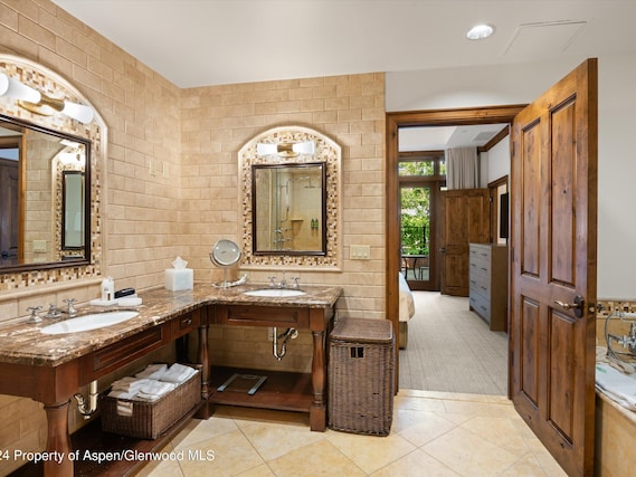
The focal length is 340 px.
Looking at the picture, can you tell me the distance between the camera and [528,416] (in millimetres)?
2285

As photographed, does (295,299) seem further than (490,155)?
No

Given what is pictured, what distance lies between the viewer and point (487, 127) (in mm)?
5238

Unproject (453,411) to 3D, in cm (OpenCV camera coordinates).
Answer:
(101, 130, 250)

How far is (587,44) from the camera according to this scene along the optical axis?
2289 millimetres

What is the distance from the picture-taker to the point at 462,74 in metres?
2.64

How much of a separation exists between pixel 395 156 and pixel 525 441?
86.2 inches

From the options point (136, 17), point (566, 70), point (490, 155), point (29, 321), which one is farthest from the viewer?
point (490, 155)

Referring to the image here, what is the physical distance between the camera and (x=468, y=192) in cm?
636

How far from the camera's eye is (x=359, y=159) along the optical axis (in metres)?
2.79

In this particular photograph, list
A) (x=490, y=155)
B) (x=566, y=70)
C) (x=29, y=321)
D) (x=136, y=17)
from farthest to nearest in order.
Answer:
(x=490, y=155), (x=566, y=70), (x=136, y=17), (x=29, y=321)

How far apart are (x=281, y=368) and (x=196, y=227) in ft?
4.85

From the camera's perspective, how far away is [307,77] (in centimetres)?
286

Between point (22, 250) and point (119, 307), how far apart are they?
0.56 metres

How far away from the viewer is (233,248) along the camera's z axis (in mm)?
2881

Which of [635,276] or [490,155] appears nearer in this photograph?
[635,276]

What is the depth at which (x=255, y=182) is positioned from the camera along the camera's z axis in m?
2.98

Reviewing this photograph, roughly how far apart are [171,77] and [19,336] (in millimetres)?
2294

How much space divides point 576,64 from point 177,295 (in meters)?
3.44

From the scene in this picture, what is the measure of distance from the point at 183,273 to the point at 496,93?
285 cm

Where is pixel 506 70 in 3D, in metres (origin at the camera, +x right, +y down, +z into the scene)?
(1.47, -1.30, 2.58)

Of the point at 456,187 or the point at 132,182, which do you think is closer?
the point at 132,182

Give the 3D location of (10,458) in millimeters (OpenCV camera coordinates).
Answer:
(-1573, 1128, 1770)
